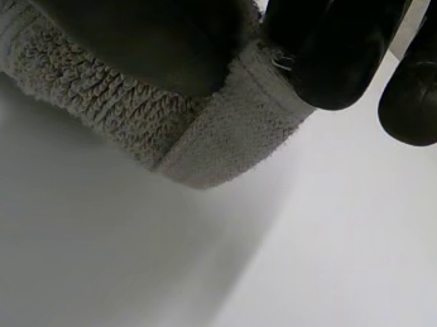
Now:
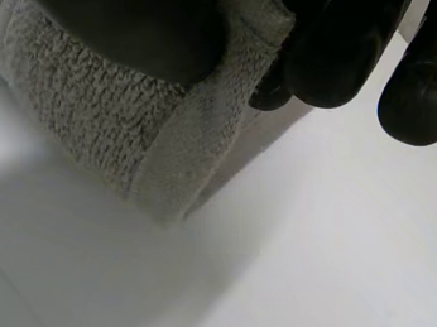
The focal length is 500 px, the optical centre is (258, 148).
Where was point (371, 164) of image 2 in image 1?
[350, 140]
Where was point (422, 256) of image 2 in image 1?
[413, 230]
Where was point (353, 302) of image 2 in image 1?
[357, 286]
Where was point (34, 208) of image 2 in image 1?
out of view
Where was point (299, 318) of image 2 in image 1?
[308, 311]
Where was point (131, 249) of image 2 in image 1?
[115, 255]
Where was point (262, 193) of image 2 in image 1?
[248, 178]
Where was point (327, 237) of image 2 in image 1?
[321, 220]
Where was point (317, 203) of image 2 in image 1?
[305, 185]
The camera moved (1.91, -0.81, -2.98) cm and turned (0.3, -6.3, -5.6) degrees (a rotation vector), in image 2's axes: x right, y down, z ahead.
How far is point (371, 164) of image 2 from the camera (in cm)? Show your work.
Match in image 1: (350, 140)
Lens distortion: small
With the camera's turn undone = (350, 140) rotated by (-0.3, 6.3, 5.6) degrees = (408, 154)
Disparity in x = 408 - 371 = 37 px
Pixels from centre = 408 - 258 = 150 px
Depth = (focal length * move right - pixels from centre * move ahead) / disparity = (500 * 1.91 - 150 * (-2.98)) / 37 = (955 - (-447)) / 37 = 1402 / 37 = 37.9 cm
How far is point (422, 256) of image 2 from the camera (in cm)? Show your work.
Match in image 1: (413, 230)
Lens distortion: small
With the camera's turn undone = (413, 230) rotated by (-0.3, 6.3, 5.6) degrees = (466, 254)
Disparity in x = 466 - 422 = 44 px
Pixels from centre = 466 - 258 = 208 px
Depth = (focal length * move right - pixels from centre * move ahead) / disparity = (500 * 1.91 - 208 * (-2.98)) / 44 = (955 - (-619.84)) / 44 = 1574.84 / 44 = 35.8 cm
